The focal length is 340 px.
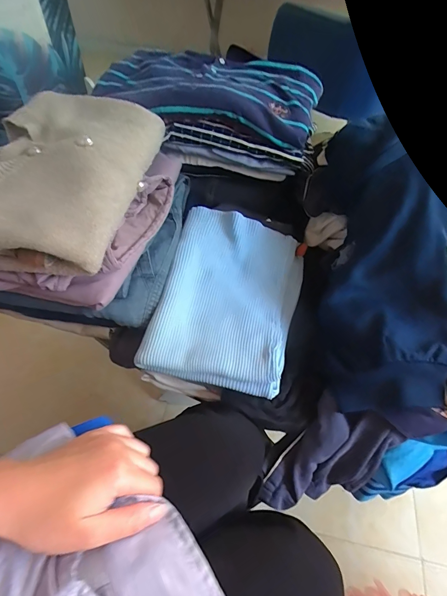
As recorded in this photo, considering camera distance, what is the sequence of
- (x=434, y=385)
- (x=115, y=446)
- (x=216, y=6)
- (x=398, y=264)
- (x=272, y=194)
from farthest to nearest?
(x=216, y=6), (x=272, y=194), (x=398, y=264), (x=434, y=385), (x=115, y=446)

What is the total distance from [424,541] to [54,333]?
1.13 m

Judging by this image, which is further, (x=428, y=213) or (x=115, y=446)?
(x=428, y=213)

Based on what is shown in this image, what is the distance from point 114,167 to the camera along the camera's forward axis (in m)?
0.38

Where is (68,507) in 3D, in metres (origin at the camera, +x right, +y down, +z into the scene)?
(-0.106, 0.144, 0.231)

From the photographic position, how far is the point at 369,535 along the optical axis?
2.455ft

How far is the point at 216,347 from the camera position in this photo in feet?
1.32

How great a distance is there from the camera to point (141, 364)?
386mm

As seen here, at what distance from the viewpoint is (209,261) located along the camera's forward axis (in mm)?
484

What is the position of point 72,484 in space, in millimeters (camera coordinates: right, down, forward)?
(-108, 133, 241)

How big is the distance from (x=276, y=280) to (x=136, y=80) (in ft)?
1.30

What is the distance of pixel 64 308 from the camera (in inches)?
16.14

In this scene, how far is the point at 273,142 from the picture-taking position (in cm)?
48.6

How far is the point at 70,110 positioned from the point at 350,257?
1.389 ft

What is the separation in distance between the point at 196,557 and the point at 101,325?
28.5 centimetres

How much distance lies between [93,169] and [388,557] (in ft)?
2.88

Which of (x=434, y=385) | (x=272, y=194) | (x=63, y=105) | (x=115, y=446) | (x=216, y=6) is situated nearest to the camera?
(x=115, y=446)

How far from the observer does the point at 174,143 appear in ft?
1.71

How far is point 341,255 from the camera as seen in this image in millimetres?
451

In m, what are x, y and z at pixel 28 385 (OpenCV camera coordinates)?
(-0.593, 0.267, 1.025)

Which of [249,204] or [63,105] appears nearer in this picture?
[63,105]

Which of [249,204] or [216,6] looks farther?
[216,6]

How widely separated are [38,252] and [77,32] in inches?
77.69
